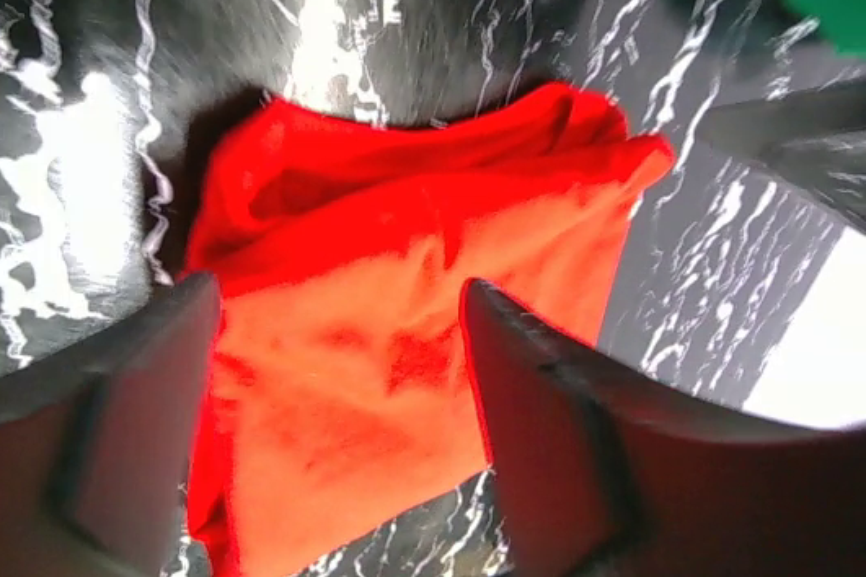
hand lined up w/ the red cloth located at column 341, row 232 to within 2 centimetres?
A) Yes B) No
-> B
What advance is still needed to bring the fingertips level with the red cloth located at column 341, row 232?
A) 2.3 centimetres B) 4.9 centimetres C) 1.6 centimetres D) 3.4 centimetres
-> B
